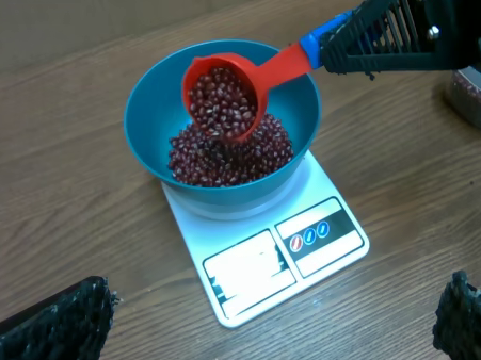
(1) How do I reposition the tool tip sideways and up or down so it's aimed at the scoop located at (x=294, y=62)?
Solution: right: 0.4 inches / up: 1.5 inches
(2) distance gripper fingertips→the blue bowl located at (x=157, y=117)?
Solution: 11.0 inches
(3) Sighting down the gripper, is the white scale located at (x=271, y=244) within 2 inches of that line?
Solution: nope
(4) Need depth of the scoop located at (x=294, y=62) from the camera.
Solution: 8.9 inches
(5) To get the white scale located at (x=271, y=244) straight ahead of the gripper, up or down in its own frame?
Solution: down
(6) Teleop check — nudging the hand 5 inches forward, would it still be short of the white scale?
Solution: yep
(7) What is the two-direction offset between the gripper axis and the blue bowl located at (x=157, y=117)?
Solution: left: 4.7 inches / down: 1.0 inches
